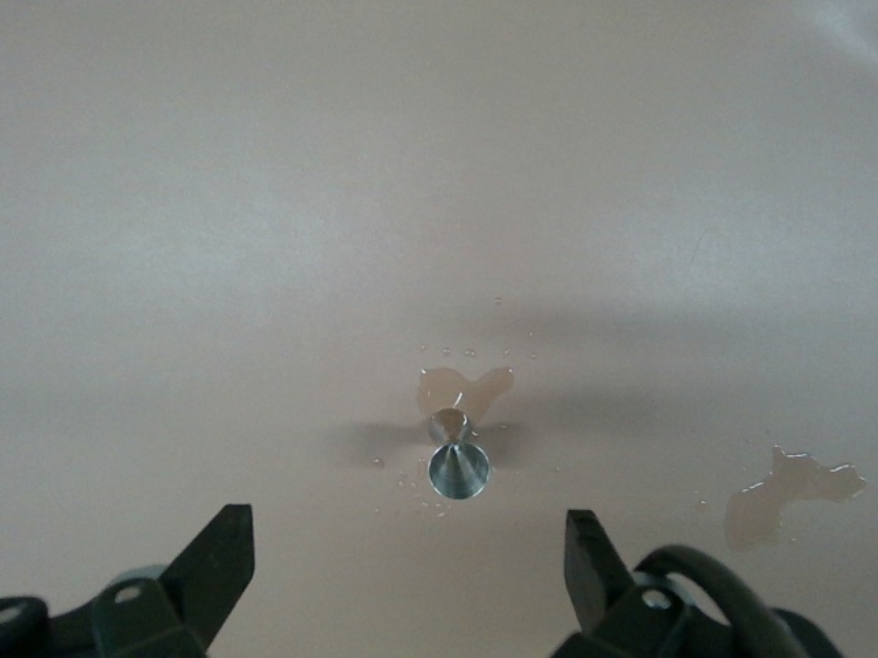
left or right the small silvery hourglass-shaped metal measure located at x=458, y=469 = right
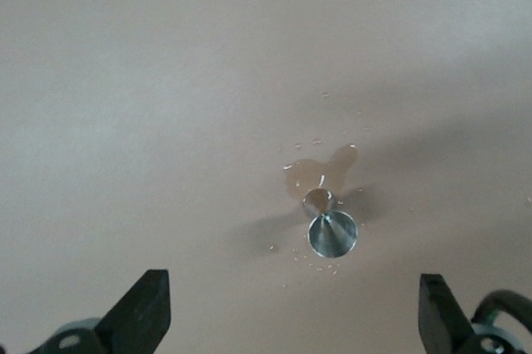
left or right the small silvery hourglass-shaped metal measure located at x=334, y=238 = right
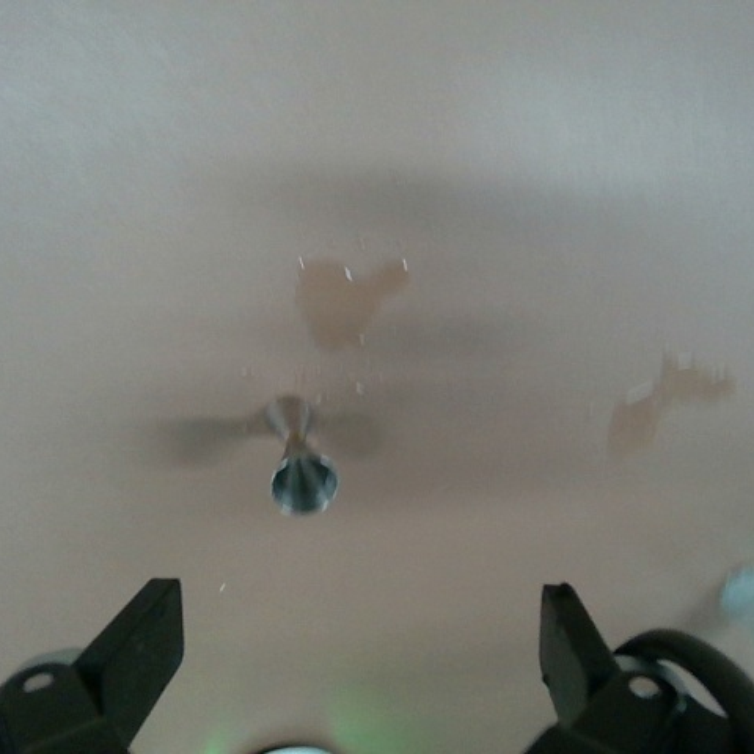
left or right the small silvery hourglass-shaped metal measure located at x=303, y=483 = left
